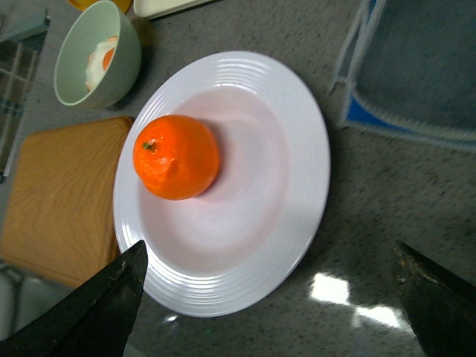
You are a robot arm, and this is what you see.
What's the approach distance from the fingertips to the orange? Approximately 0.133 meters.
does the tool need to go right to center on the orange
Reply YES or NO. NO.
